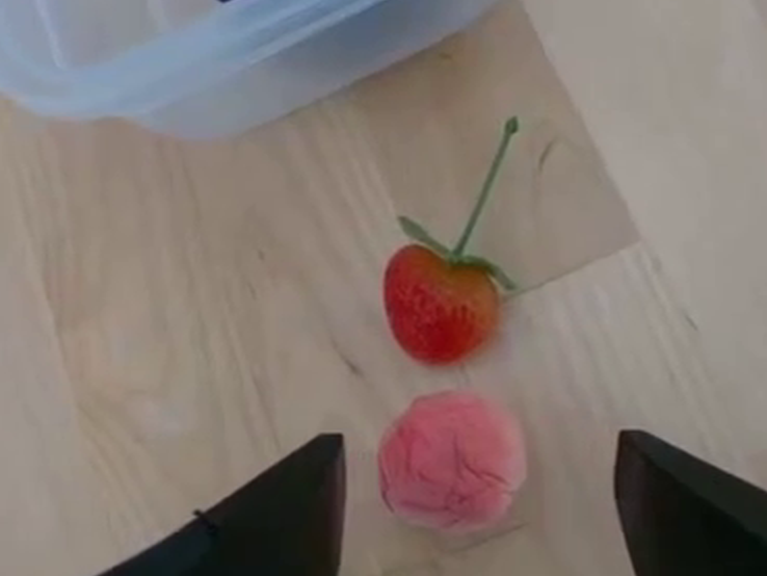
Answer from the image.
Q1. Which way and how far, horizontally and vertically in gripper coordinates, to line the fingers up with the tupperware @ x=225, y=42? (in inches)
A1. 1.7 in left / 2.5 in up

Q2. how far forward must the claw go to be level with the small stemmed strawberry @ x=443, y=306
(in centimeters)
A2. 3.5 cm

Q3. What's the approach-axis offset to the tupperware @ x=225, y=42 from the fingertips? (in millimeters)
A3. 34 mm

